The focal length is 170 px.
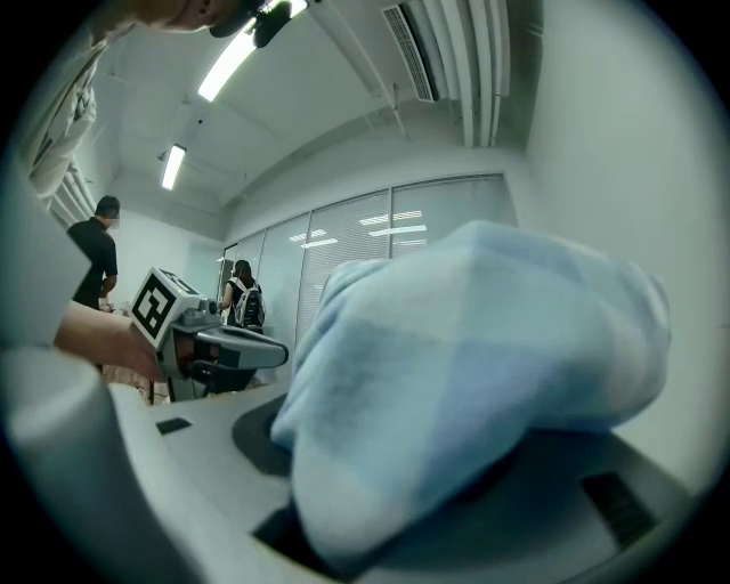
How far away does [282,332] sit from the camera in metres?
2.077

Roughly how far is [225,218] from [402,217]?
4567 millimetres

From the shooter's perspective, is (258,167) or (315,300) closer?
(315,300)

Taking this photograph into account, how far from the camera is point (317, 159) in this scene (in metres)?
2.294

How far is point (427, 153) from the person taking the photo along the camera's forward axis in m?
1.503

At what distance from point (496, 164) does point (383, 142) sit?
1356mm

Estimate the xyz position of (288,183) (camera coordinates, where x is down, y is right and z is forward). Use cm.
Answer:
(-184.6, -138.8, 255.1)

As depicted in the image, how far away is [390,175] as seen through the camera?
5.469 feet

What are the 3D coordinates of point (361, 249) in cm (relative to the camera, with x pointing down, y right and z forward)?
(-40.7, -7.2, 170.7)

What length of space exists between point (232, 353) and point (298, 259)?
7.088 ft

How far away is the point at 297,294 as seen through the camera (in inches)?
79.97

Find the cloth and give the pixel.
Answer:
(480, 366)

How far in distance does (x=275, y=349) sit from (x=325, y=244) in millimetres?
1892

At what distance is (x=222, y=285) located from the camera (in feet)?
11.092

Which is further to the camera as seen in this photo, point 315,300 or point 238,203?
point 238,203

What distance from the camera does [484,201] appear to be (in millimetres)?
1233

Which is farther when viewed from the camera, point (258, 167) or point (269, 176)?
point (269, 176)

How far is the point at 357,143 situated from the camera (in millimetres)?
1962
